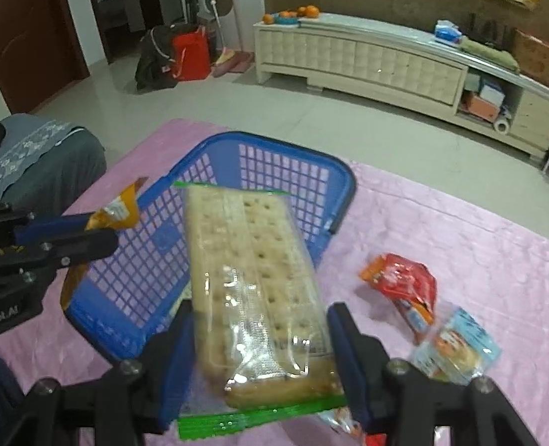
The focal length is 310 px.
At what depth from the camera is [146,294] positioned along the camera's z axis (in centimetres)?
30.6

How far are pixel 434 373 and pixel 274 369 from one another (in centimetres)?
26.1

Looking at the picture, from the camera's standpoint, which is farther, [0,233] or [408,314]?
[408,314]

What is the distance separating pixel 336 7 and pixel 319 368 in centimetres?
190.8

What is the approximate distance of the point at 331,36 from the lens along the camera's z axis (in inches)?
50.42

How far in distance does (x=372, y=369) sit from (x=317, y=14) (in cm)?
167.7

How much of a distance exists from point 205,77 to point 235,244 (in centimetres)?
196.8

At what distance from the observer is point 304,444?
22.8 centimetres

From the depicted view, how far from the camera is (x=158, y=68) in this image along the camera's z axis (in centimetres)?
162.4

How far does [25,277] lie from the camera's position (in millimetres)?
95

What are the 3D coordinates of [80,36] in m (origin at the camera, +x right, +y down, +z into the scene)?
(-1.674, -1.657, 1.897)

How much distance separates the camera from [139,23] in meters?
2.751

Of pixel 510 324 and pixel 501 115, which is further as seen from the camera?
pixel 501 115

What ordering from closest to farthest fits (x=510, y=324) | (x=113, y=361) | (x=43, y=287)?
1. (x=43, y=287)
2. (x=113, y=361)
3. (x=510, y=324)

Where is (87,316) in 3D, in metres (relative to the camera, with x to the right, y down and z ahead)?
(-0.149, 0.075, 0.203)

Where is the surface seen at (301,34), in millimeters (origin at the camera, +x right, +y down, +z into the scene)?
(145, -959, 1335)

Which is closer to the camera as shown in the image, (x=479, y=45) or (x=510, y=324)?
(x=510, y=324)

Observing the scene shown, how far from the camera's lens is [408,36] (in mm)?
1138

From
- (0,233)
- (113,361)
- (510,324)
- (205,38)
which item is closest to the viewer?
(0,233)

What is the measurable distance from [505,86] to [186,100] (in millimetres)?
1716

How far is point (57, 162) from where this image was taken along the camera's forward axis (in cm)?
61.2

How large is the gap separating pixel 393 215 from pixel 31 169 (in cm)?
79.2

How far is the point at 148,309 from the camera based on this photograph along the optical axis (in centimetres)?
31.1
